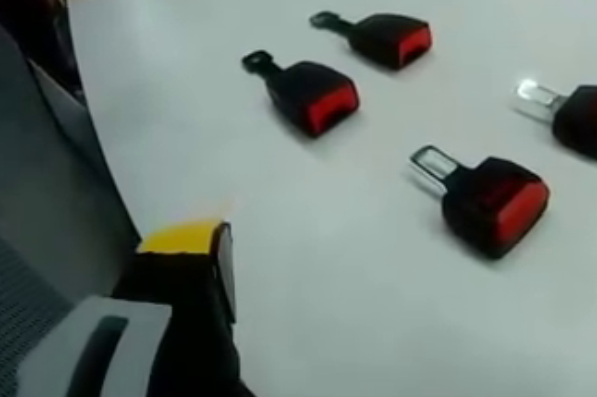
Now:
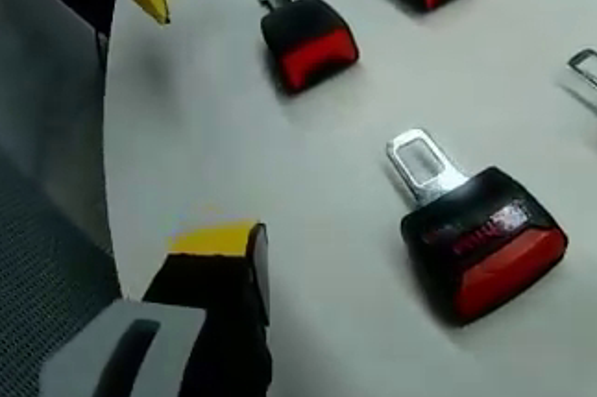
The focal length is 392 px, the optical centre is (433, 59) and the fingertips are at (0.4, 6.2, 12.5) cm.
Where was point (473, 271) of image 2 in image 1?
[502, 212]
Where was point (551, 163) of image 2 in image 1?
[520, 155]
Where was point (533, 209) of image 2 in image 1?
[527, 173]
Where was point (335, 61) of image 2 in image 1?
[343, 109]
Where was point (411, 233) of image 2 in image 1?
[448, 206]
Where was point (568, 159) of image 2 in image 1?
[530, 151]
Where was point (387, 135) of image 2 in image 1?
[403, 155]
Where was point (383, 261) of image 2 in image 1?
[426, 232]
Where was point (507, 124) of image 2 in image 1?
[484, 136]
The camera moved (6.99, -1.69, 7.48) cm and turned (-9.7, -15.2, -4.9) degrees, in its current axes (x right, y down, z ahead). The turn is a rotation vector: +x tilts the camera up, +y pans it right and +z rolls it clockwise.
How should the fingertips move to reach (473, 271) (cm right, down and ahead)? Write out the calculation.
In image 1: (502, 212)
Lens distortion: noticeable, but triangulation still works here
Without the rotation = (502, 212) rotated by (9.7, 15.2, 4.9) degrees = (599, 158)
Disparity in x = 599 - 473 = 126 px
Pixels from centre = 599 - 433 = 166 px
Depth = (focal length · move right - pixels from centre · move ahead) / disparity = (392 · 6.99 - 166 · 7.48) / 126 = (2740.08 - 1241.68) / 126 = 1498.4 / 126 = 11.9 cm
Right of the camera ≈ 1.4 cm
Down from the camera ≈ 7.2 cm
Offset = (right, down, depth) - fingertips = (1.4, 7.2, 11.9) - (0.4, 6.2, 12.5) = (1.0, 1.0, -0.6) cm
Between the fingers? maybe
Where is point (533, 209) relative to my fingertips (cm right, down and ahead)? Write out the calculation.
In image 1: (527, 173)
Lens distortion: noticeable, but triangulation still works here
Without the rotation = (527, 173) rotated by (9.7, 15.2, 4.9) degrees = (633, 124)
Disparity in x = 633 - 533 = 100 px
Pixels from centre = 633 - 433 = 200 px
Depth = (focal length · move right - pixels from centre · move ahead) / disparity = (392 · 6.99 - 200 · 7.48) / 100 = (2740.08 - 1496) / 100 = 1244.08 / 100 = 12.4 cm
Right of the camera ≈ 3.4 cm
Down from the camera ≈ 5.1 cm
Offset = (right, down, depth) - fingertips = (3.4, 5.1, 12.4) - (0.4, 6.2, 12.5) = (3.0, -1.1, -0.1) cm
Between the fingers? maybe
